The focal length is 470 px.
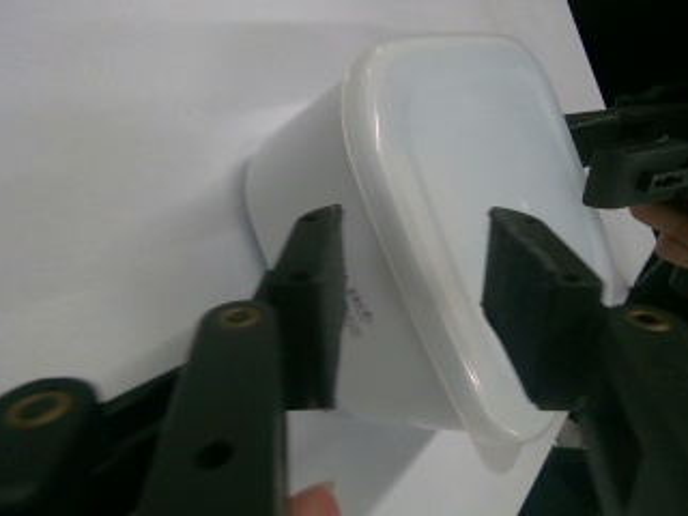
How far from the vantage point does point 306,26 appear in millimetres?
189

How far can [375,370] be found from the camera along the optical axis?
0.128 m

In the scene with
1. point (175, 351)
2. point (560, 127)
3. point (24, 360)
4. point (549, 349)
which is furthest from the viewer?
point (560, 127)

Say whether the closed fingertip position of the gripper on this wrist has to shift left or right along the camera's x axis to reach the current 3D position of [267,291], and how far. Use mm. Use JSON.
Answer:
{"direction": "left", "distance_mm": 33}

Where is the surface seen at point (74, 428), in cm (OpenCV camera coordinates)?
(-3.1, 2.0, 5.6)

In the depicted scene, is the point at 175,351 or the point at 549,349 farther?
the point at 175,351

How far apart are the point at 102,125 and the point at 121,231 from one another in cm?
2.9

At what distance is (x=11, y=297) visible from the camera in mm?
105

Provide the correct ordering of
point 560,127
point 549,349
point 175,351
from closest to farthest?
point 549,349 < point 175,351 < point 560,127

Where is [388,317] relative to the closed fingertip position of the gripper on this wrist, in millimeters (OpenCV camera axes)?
(-9, 8, 6)

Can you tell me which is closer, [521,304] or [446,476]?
[521,304]

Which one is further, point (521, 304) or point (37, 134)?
point (37, 134)

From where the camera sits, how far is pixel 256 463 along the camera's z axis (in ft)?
0.162

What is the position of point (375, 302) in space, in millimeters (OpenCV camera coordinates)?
(8, 11, 114)

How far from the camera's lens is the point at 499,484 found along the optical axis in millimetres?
204

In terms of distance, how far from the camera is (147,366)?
0.393ft

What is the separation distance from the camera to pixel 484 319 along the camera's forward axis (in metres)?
0.100

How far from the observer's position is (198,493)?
0.153ft

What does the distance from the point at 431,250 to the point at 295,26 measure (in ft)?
0.406

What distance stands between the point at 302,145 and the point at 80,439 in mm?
88

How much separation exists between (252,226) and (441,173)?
6.3 centimetres

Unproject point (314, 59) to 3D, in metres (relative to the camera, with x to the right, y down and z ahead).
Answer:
(-0.011, -0.080, 0.187)

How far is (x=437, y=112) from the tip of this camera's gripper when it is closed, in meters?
0.048

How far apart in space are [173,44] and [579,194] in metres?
0.156

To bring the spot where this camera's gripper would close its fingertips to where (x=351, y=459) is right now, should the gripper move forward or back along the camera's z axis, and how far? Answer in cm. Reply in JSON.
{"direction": "forward", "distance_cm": 4.3}

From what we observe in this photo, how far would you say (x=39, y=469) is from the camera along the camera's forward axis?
2.00 inches
